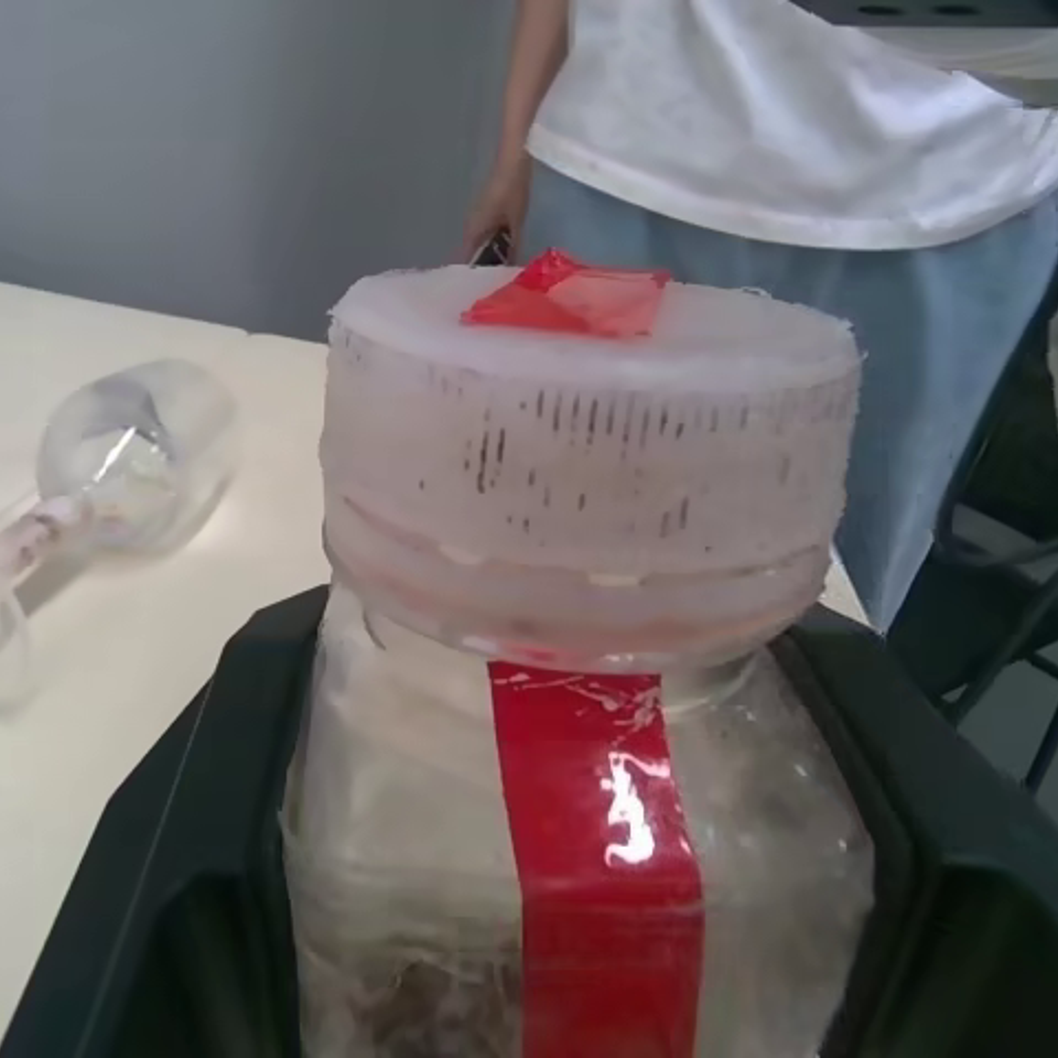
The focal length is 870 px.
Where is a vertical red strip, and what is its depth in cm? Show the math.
Position in the image: (607, 869)
Opposite edges: (519, 867), (693, 851)
Size in the image = √((693 - 519)² + (867 - 851)²) = 175 px
Actual size ≈ 1.2 cm
Distance from the camera = focal length × actual size / size in the image = 870 × 1.2 / 175 = 6.0 cm
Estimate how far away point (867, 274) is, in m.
0.620
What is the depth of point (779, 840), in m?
0.061
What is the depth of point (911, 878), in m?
0.059
